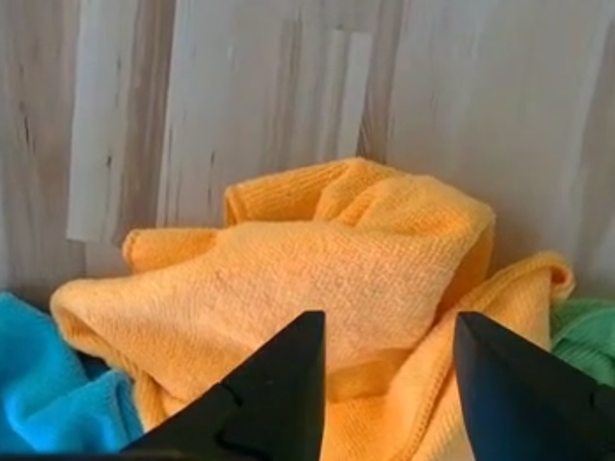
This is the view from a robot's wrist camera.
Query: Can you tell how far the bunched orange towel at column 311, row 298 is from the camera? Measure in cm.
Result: Roughly 20.5 cm.
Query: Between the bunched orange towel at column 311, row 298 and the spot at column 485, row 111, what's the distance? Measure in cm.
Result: I'd say 11.0 cm.
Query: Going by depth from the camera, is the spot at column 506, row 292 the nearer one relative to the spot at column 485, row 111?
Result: Yes
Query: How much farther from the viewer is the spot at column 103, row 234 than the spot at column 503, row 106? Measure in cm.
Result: About 4.3 cm further away.
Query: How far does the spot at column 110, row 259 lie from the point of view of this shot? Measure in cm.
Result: The depth is 28.0 cm.
